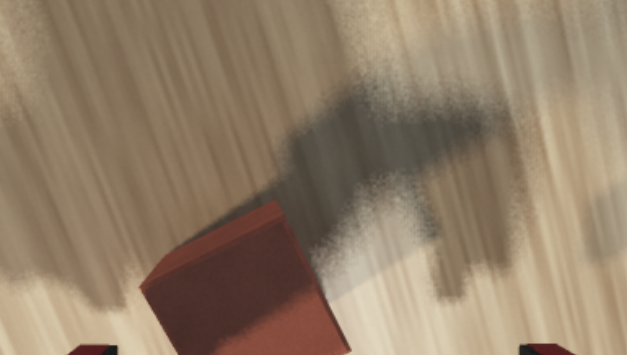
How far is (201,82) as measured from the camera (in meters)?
0.15

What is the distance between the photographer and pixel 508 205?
0.555 ft

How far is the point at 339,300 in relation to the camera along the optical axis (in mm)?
163

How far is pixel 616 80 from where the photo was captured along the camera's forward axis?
172 mm

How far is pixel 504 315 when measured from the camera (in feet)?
0.56

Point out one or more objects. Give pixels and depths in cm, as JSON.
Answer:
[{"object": "block", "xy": [243, 310], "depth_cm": 11.8}]

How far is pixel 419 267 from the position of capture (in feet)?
0.55

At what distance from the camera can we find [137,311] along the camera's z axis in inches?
6.06
